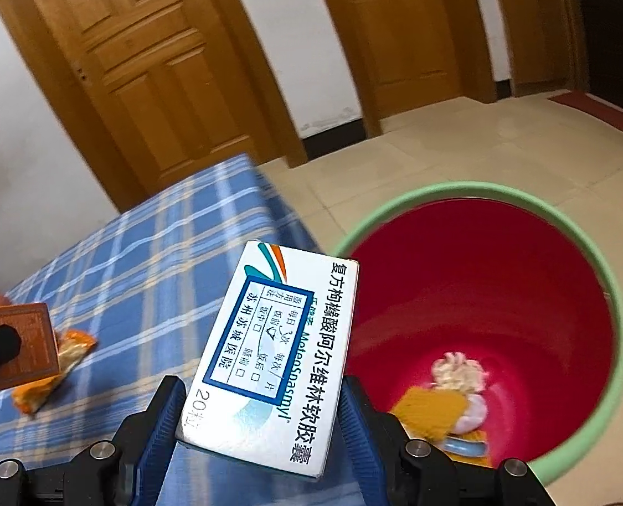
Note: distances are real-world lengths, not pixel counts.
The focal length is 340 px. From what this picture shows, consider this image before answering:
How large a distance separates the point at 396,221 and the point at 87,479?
282mm

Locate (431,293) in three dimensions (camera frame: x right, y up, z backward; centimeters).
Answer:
(12.6, -3.9, -34.1)

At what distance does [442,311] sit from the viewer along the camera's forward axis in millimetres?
356

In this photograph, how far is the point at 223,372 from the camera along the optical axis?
4.03 inches

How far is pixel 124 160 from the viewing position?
1.596m

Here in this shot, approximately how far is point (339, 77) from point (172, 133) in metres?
0.889

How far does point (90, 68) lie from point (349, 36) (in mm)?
1261

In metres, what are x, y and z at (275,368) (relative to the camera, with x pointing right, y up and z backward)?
(-0.011, -0.037, -0.107)

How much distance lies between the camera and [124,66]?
133.2 centimetres

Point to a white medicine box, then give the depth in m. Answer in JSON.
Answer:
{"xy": [277, 354], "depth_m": 0.110}

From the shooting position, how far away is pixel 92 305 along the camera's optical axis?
0.953 feet

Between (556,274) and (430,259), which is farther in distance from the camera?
(430,259)

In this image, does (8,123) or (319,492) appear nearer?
(319,492)

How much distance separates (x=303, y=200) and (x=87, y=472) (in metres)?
1.408

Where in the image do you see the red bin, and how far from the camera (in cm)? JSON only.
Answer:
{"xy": [493, 293], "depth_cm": 31.9}

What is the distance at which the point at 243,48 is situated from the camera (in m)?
1.299

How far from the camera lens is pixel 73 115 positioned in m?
1.235

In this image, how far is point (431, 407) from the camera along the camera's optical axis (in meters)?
0.332

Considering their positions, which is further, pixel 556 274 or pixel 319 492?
pixel 556 274
